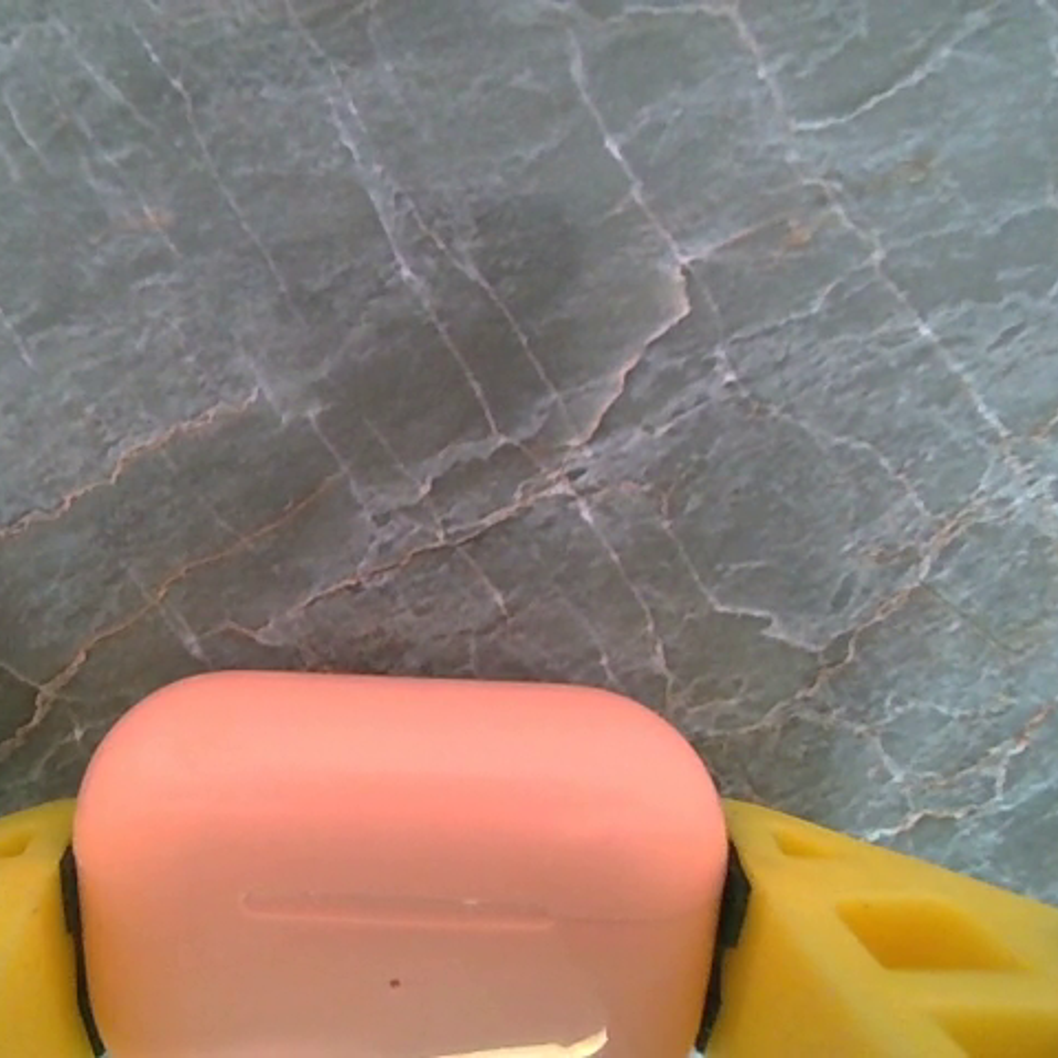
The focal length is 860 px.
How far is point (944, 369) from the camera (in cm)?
8.2
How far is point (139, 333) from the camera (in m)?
0.082
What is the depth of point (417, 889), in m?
0.070
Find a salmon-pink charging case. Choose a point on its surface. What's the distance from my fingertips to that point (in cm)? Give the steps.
Where the fingertips would meet: pixel (406, 846), depth ≈ 9.3 cm
Salmon-pink charging case: pixel (333, 865), depth ≈ 7.0 cm
Ahead = object depth - fingertip depth = 7.0 - 9.3 = -2.3 cm
Right of the fingertips ≈ -0.6 cm
Down from the fingertips ≈ -0.7 cm
Straight-line distance = √(ahead² + right² + down²) = √((-2.3)² + (-0.6)² + (-0.7)²) = 2.5 cm
